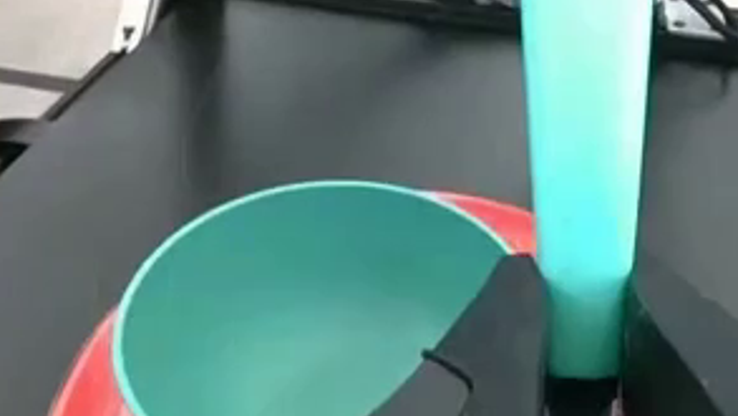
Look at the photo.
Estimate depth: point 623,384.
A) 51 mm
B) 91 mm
B) 91 mm

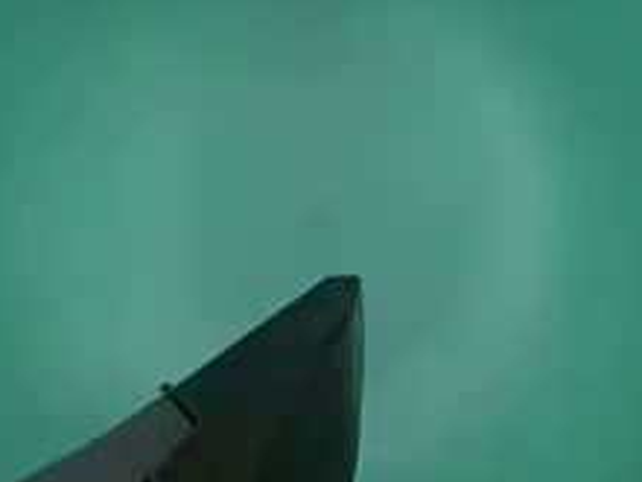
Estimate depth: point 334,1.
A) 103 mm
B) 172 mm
B) 172 mm

